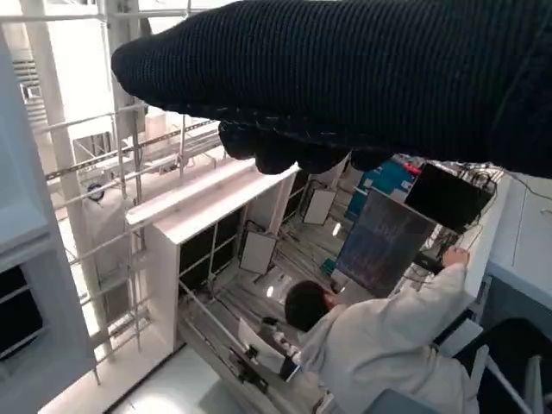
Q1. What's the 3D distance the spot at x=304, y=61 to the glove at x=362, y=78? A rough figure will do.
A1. 12 millimeters

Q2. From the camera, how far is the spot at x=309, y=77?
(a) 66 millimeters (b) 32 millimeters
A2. a

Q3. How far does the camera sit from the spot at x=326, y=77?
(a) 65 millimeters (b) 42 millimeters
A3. a

